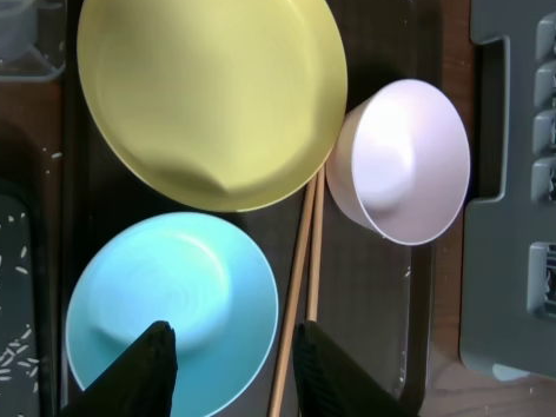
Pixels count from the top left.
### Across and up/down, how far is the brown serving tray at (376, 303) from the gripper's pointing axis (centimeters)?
12.4 centimeters to the right, then 14.7 centimeters down

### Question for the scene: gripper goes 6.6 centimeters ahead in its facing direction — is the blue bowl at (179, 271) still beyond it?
yes

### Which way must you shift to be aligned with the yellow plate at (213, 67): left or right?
left

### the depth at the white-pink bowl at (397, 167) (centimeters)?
32.4 centimeters

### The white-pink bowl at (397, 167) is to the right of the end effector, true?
yes

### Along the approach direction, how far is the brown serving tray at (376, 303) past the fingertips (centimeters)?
18.6 centimeters

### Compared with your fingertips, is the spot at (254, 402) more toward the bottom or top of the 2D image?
bottom

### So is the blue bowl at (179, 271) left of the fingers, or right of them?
left

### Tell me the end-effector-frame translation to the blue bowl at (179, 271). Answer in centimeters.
3.4 centimeters to the left, then 7.7 centimeters down, then 13.6 centimeters forward

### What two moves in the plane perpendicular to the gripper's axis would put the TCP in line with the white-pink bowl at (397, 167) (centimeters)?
14.1 centimeters to the right, then 4.2 centimeters down

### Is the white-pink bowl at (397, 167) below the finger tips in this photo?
no

